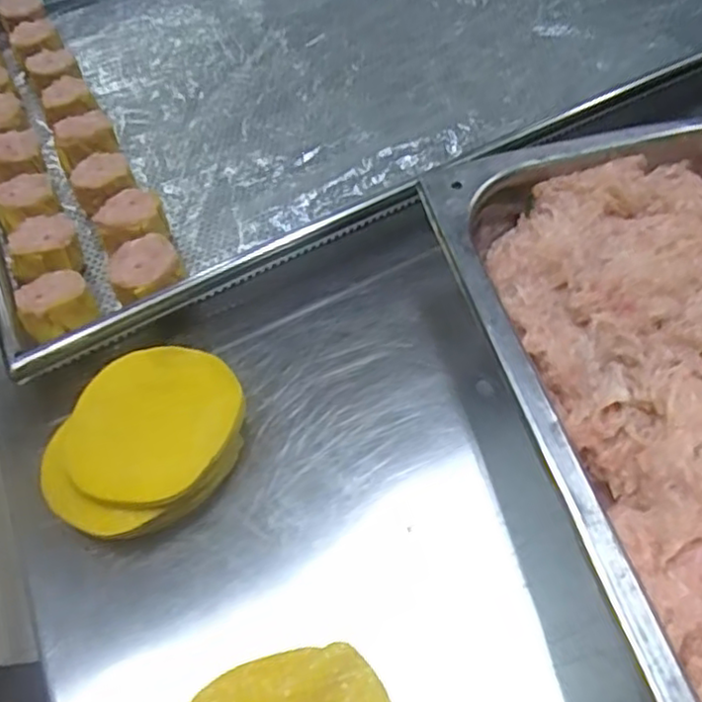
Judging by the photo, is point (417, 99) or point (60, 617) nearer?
point (60, 617)

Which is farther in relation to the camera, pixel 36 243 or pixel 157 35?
pixel 157 35

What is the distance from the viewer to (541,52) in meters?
0.505

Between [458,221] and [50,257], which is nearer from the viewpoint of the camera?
[458,221]

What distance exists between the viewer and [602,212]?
325 mm

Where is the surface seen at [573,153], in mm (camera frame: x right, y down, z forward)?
(115, -102, 346)

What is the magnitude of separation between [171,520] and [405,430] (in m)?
0.113

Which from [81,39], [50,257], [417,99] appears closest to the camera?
[50,257]

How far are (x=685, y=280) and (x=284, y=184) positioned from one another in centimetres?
25.9

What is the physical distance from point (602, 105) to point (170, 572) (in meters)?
0.372

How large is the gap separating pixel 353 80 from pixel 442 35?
0.092 metres

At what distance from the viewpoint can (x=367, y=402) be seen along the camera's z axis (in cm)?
35.0

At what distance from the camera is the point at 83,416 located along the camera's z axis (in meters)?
0.330

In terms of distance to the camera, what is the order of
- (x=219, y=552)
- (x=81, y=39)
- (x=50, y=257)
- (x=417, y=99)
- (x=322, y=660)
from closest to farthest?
(x=322, y=660) → (x=219, y=552) → (x=50, y=257) → (x=417, y=99) → (x=81, y=39)

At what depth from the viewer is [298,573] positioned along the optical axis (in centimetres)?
30.8

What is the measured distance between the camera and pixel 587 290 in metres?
0.304

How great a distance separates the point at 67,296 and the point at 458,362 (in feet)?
0.685

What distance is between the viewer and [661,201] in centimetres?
33.4

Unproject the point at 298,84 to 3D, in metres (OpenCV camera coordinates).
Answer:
(-0.041, -0.208, 0.526)

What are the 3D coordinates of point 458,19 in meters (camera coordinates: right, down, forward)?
(0.090, -0.280, 0.559)

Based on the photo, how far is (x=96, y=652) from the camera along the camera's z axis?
296 millimetres

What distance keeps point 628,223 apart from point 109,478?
0.264 m

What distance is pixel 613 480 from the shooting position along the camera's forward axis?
0.292m
